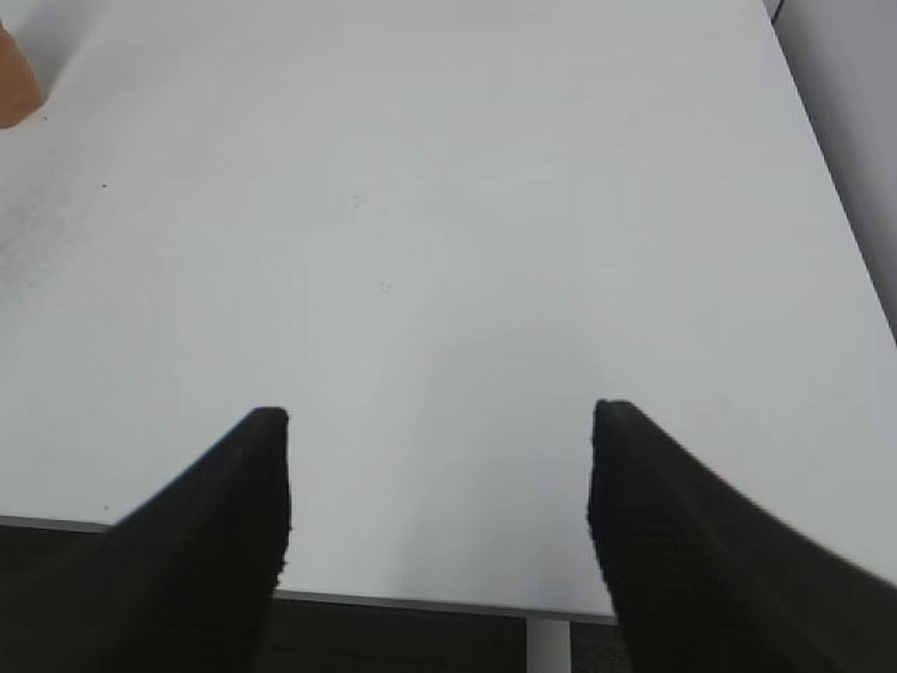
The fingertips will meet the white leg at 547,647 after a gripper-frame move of 0.053 m to the right, 0.223 m down and 0.145 m forward.
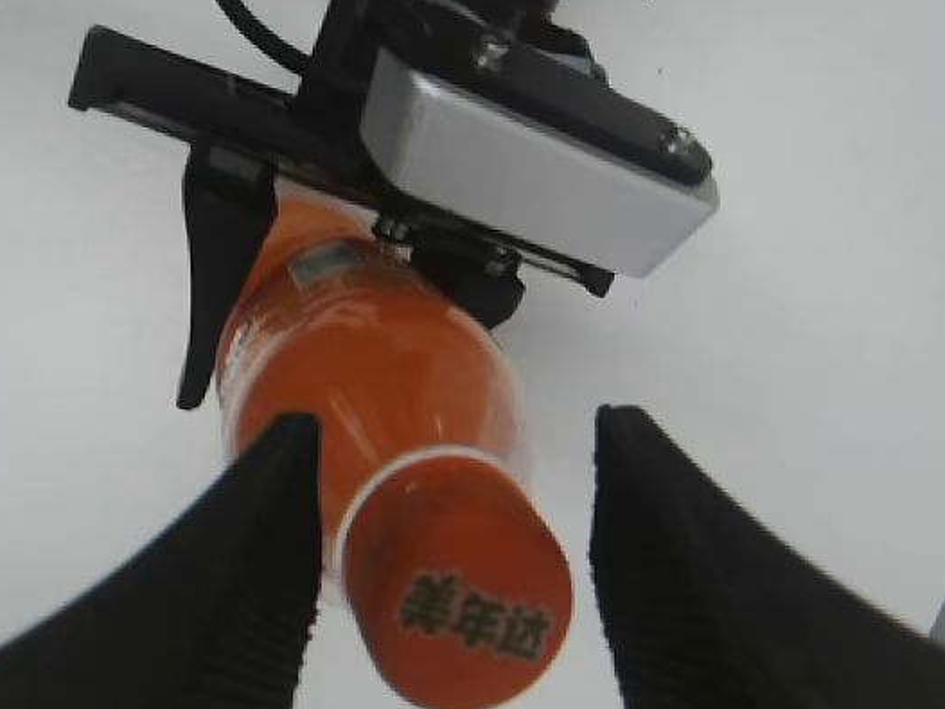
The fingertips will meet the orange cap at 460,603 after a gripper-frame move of 0.001 m to the left, 0.002 m down and 0.021 m back.
